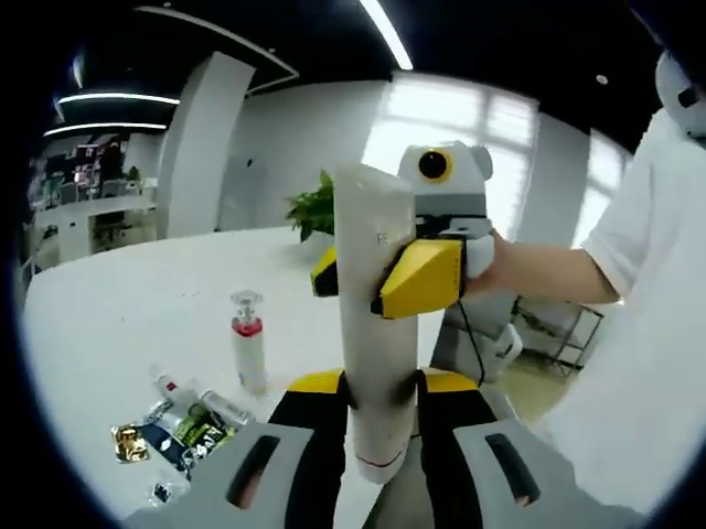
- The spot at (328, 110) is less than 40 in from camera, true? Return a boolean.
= false
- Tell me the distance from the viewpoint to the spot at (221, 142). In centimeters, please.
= 199.8
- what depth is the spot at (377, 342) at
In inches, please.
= 3.4
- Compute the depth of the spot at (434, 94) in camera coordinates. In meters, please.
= 1.875
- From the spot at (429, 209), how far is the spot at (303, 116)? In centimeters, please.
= 301.4
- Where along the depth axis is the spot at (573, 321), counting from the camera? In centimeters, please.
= 174.2
